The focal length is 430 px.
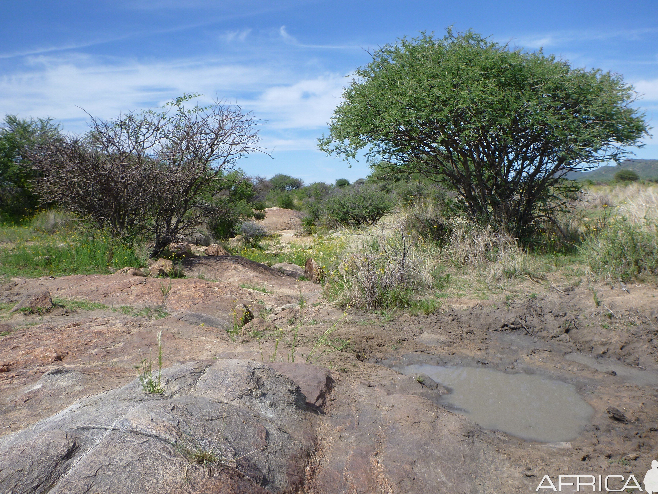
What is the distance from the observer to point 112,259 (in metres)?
9.02

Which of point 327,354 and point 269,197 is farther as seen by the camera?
point 269,197

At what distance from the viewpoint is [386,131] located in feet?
29.3

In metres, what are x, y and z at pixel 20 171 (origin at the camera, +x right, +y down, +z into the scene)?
(-10.73, -2.62, 14.49)

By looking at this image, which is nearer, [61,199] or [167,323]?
[167,323]

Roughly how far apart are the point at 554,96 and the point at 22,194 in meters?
17.8

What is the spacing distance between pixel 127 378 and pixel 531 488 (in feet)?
10.5

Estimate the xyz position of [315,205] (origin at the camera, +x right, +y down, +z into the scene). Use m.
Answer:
(-0.63, -1.92, 19.50)

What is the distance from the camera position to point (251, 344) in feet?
16.8

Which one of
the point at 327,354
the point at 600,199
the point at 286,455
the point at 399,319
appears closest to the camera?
the point at 286,455

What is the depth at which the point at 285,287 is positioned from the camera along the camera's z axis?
320 inches

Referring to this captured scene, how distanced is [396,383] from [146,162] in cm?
783

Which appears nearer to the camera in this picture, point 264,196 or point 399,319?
point 399,319

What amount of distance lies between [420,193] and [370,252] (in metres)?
10.9

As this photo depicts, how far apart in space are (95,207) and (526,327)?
927 cm

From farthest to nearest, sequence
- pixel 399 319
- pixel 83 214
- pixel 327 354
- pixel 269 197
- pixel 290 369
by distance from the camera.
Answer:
1. pixel 269 197
2. pixel 83 214
3. pixel 399 319
4. pixel 327 354
5. pixel 290 369

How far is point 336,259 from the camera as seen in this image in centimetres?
838

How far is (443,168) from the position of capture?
9.59 meters

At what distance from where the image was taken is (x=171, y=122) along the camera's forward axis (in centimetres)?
957

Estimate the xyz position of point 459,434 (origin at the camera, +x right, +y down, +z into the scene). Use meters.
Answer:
(1.02, 1.46, 3.40)

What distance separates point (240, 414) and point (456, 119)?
289 inches

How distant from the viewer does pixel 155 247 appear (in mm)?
10051

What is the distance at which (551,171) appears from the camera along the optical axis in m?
9.19
